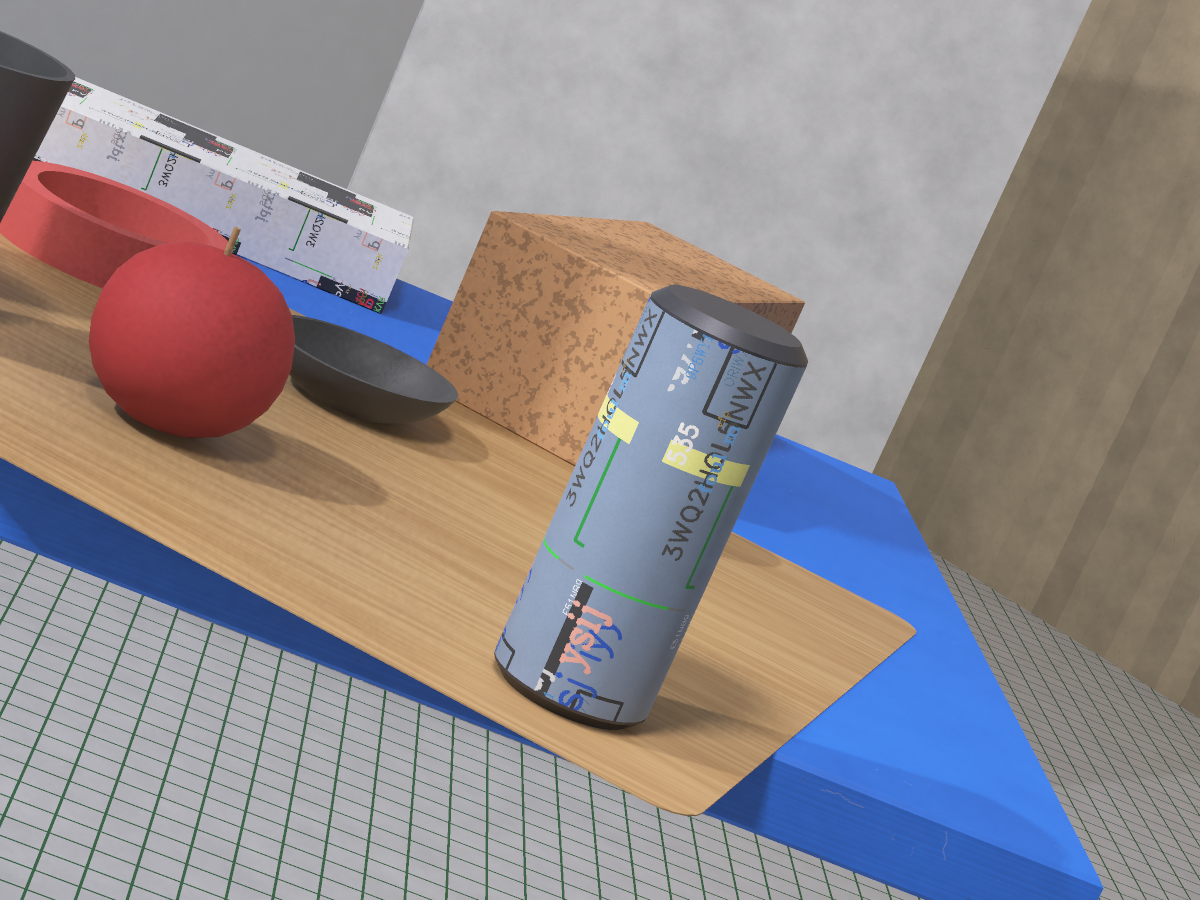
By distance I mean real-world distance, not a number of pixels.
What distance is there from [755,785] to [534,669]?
0.106m

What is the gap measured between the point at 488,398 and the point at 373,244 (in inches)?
5.44

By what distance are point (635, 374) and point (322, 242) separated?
1.558ft

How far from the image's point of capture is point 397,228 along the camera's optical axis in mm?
1352

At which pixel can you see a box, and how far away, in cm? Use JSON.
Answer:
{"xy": [236, 192], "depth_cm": 130.9}

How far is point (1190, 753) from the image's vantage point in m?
4.375

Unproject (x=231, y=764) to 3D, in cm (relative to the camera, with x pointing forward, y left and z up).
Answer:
(275.2, 35.7, -30.4)

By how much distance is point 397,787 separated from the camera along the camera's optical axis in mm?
2875

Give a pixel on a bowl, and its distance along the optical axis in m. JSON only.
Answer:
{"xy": [368, 367], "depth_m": 1.171}

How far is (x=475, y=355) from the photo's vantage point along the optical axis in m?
1.217

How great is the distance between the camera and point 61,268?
1.152m

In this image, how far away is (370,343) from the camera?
1174 mm

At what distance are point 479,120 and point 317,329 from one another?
183.4 centimetres

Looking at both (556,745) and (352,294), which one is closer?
(556,745)

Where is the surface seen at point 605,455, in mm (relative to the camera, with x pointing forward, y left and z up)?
(872, -2, -2)

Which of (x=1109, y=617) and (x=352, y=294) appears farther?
(x=1109, y=617)

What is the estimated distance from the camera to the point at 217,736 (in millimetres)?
2804

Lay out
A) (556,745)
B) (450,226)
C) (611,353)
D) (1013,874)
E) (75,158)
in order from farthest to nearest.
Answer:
(450,226)
(75,158)
(611,353)
(1013,874)
(556,745)

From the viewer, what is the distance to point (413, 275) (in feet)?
9.885
